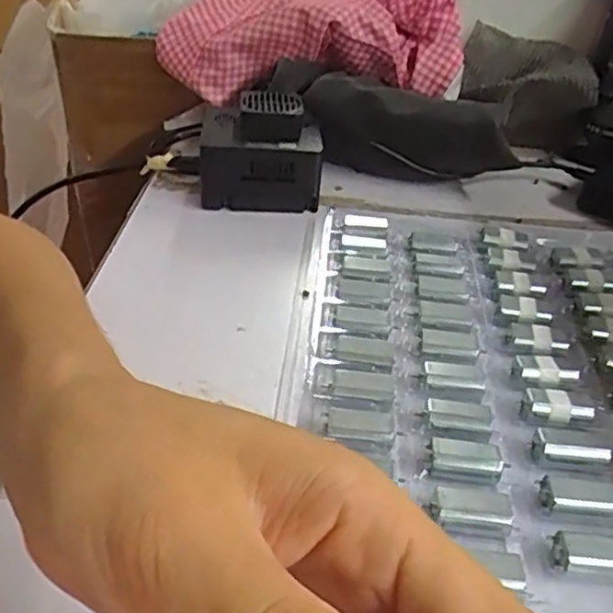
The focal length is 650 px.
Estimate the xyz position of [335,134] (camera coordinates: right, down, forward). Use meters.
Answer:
(0.021, -0.124, 0.467)

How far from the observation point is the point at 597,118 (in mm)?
504

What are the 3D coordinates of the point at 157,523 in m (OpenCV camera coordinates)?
(-0.025, 0.037, 0.112)

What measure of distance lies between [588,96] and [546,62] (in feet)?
0.14

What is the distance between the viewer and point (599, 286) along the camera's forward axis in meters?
0.37

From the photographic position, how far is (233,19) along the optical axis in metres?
0.51

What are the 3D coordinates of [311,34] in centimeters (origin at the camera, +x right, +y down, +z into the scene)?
(0.3, -20.0, 47.7)

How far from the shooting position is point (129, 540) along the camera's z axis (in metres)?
0.11

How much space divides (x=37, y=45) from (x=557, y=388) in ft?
2.20

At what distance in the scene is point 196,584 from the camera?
10.4 cm

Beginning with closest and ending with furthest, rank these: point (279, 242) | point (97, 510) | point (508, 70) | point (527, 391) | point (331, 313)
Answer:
point (97, 510) → point (527, 391) → point (331, 313) → point (279, 242) → point (508, 70)

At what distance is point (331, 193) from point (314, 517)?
1.182 ft

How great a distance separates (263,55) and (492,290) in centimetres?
26.9

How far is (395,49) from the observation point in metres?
0.49

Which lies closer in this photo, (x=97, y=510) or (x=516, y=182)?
(x=97, y=510)

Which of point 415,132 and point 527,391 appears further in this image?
point 415,132

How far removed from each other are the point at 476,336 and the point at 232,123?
8.46 inches

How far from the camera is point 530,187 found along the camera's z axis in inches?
19.72

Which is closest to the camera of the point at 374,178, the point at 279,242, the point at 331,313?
the point at 331,313

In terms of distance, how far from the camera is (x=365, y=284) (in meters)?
0.35

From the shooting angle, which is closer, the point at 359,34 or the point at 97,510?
the point at 97,510

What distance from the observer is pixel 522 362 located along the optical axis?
0.31 m

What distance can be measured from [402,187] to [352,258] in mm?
131
